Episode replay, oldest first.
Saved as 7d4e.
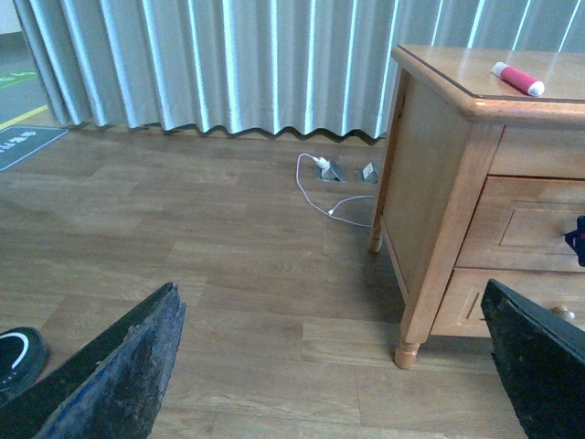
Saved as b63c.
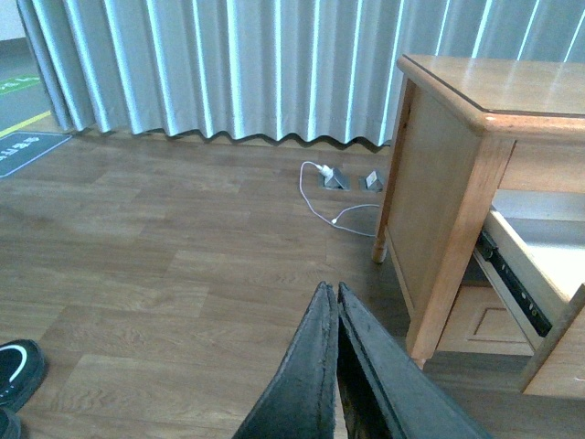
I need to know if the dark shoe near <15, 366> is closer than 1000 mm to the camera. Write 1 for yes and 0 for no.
1

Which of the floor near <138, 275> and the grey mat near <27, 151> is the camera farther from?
The grey mat is further away.

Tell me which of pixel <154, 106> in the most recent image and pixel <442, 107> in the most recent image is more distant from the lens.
Pixel <154, 106> in the most recent image is further.

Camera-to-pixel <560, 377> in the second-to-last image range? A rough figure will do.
Close to 73 mm.

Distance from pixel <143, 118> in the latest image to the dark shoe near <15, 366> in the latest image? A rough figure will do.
Estimated: 1342 mm.

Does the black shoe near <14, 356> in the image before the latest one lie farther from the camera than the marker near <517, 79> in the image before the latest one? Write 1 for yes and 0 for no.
1

